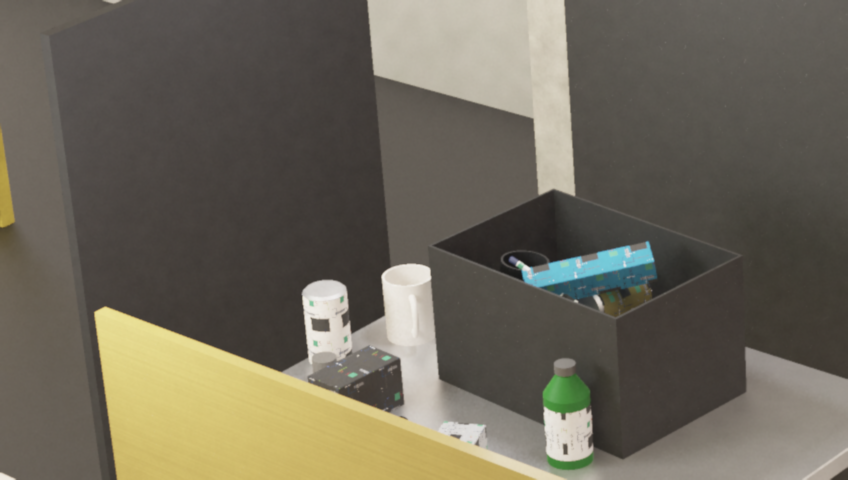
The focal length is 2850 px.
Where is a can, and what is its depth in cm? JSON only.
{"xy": [327, 319], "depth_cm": 426.4}
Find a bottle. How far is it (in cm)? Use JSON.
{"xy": [568, 419], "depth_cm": 393.8}
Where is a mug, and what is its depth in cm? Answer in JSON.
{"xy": [408, 305], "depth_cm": 432.7}
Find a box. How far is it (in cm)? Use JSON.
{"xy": [596, 272], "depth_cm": 407.8}
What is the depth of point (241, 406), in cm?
384.6
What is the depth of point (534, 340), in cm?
404.6
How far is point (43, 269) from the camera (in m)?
6.86
